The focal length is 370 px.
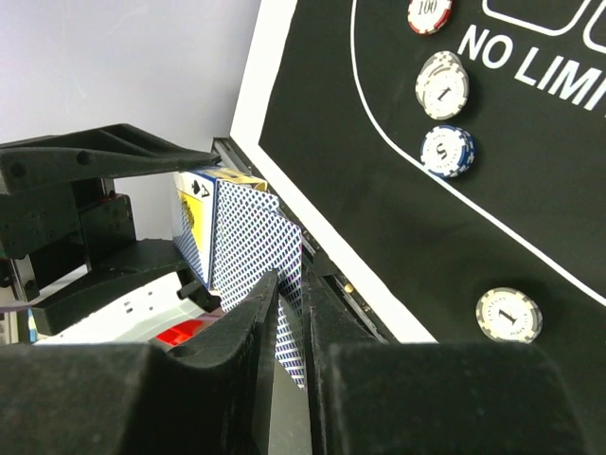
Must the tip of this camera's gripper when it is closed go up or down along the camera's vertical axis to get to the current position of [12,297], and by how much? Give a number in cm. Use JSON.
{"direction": "down", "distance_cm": 1.9}

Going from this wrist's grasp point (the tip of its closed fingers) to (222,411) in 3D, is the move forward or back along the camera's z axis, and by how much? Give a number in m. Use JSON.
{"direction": "back", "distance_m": 0.094}

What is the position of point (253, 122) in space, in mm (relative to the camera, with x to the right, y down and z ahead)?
(-80, -163, 568)

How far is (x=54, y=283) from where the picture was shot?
24.4 centimetres

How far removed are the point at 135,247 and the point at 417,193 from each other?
0.244m

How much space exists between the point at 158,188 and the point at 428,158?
538 millimetres

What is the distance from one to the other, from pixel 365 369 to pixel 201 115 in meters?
0.668

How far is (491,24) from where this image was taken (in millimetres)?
274

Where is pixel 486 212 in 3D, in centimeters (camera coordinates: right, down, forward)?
(14.3, -1.3, 29.3)

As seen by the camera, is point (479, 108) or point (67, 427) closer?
point (67, 427)

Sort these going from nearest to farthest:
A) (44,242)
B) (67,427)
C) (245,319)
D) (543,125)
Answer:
(67,427) < (245,319) < (44,242) < (543,125)

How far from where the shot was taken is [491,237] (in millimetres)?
292

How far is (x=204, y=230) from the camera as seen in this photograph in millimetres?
215

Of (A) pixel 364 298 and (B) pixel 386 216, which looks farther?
(A) pixel 364 298

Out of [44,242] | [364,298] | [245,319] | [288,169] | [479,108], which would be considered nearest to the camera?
[245,319]

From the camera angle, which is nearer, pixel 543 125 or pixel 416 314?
pixel 543 125

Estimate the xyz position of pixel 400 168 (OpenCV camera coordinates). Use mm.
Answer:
(91, -59, 356)

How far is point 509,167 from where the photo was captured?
27.5 cm

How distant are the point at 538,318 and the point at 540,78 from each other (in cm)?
16.5

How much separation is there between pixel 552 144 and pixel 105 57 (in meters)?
0.544

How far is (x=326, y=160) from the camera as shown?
17.40 inches

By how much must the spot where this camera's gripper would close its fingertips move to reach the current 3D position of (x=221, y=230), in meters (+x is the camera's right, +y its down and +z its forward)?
(-0.039, -0.019, 0.051)

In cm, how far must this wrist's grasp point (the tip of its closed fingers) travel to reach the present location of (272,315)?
3.1

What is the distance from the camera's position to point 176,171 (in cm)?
22.7

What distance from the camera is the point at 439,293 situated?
1.101ft

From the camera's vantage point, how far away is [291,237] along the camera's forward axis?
14.8 centimetres

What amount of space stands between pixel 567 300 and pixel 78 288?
12.65 inches
